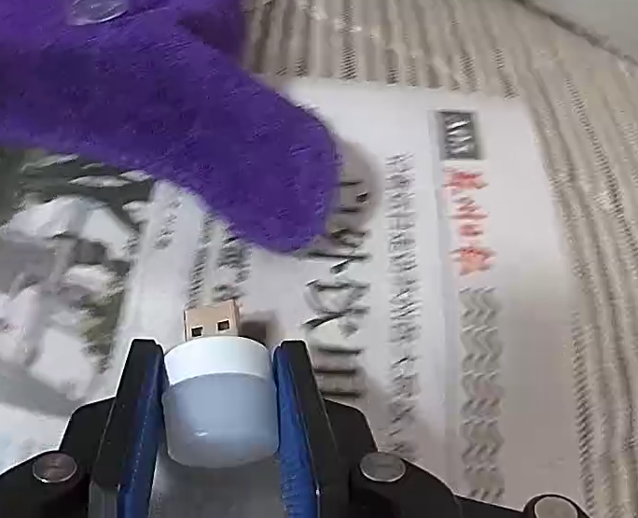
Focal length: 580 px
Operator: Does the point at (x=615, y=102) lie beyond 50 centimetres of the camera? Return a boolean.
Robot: false
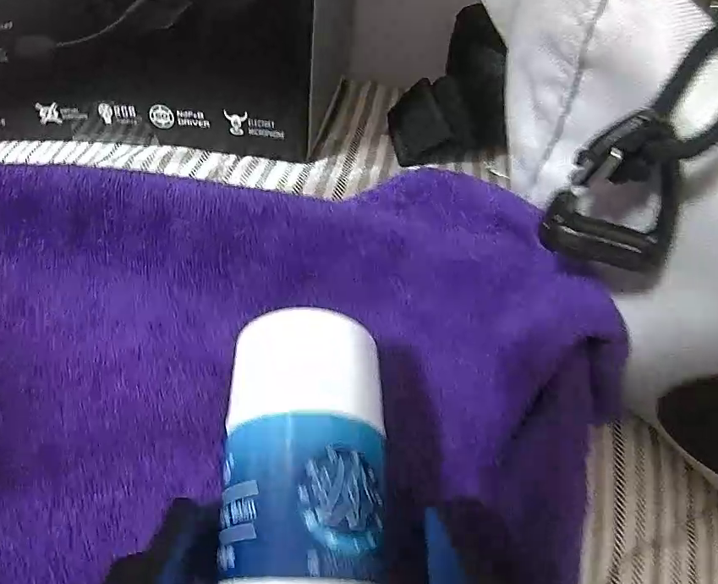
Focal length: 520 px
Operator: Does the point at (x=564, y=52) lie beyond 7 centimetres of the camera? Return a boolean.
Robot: true
